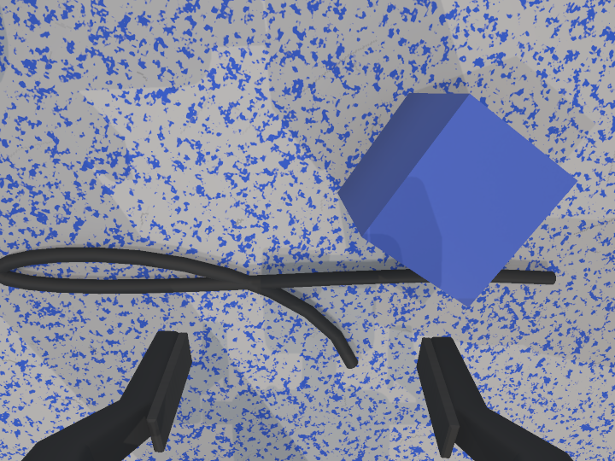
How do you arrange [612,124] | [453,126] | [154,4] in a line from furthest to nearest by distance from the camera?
[612,124] > [154,4] > [453,126]

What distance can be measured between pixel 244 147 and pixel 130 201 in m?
0.05

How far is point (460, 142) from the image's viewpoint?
0.367 ft

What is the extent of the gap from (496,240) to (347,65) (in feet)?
0.27

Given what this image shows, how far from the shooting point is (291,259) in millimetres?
178

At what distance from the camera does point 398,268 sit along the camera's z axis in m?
0.18

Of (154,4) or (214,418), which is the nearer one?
(154,4)

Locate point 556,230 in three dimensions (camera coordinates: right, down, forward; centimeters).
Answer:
(10.5, 0.0, 18.1)

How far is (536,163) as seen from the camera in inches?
4.52

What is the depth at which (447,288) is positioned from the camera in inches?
4.91

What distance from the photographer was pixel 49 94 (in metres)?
0.15

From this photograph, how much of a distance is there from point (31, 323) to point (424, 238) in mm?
165

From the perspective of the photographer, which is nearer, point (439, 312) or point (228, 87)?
point (228, 87)

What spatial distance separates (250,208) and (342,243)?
4.0 cm

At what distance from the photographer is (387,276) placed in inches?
6.98

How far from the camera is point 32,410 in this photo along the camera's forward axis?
194 mm

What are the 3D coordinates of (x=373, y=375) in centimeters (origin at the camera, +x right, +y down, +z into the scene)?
(3.1, 6.7, 19.8)
